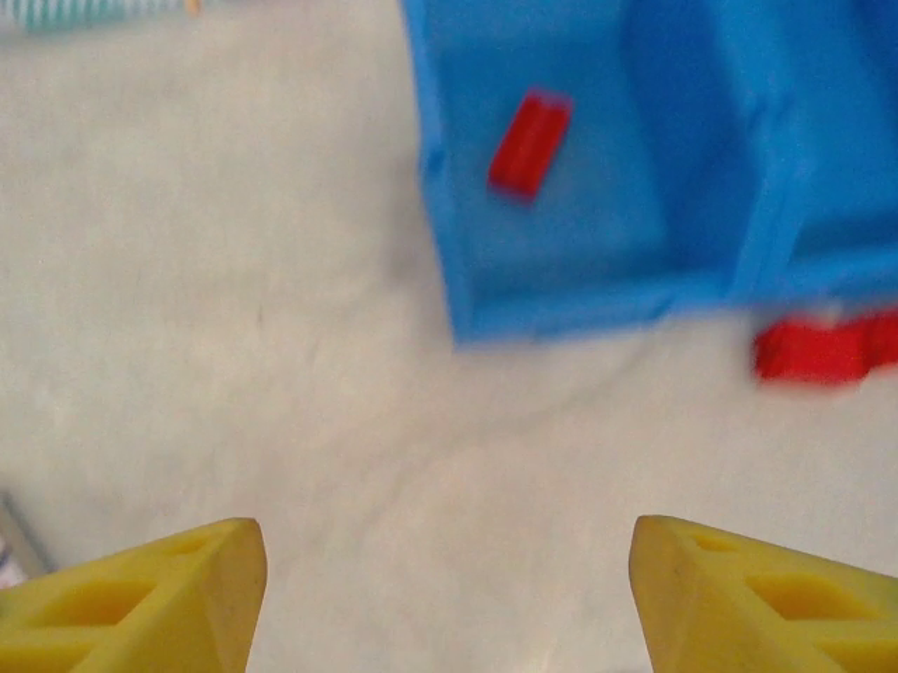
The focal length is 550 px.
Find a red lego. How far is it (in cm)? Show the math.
Location: (522, 161)
Endpoints: (508, 190), (553, 96)
Span in the image = sqrt((553 - 508)^2 + (190 - 96)^2) = 104 px
True span: about 6.8 cm
Depth = focal length * true span / span in the image = 550 * 6.8 / 104 = 36.0 cm
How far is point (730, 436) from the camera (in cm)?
30.9
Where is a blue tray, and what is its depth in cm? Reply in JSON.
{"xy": [724, 171], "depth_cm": 26.1}
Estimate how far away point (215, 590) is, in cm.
7.5
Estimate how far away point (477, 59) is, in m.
0.39
